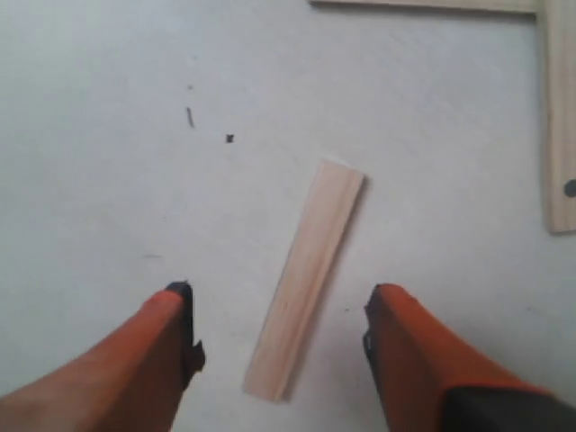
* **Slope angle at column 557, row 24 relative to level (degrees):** 5°
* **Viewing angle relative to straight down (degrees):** 13°
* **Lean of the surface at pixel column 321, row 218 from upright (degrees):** 71°
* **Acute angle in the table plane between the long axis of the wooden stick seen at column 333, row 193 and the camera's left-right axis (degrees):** 72°
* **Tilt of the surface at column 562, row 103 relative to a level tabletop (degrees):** 19°
